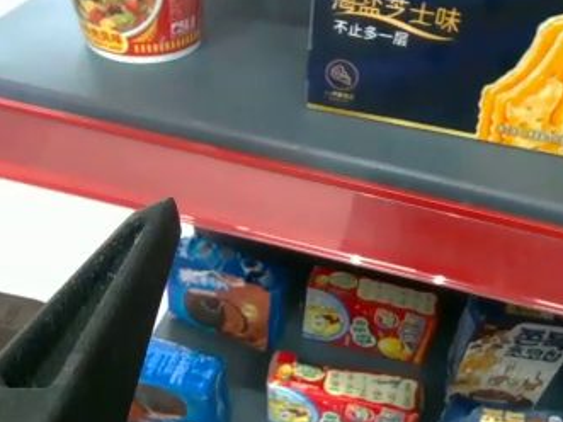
The spot at pixel 359,317 — depth?
Answer:
58.7 cm.
Give an estimate of the distance between the spot at pixel 534,153 and the spot at pixel 359,317.
Answer:
It comes to 35.5 cm.
What depth would a depth sensor at the camera report for the spot at pixel 437,203?
Answer:
Maybe 24.1 cm.
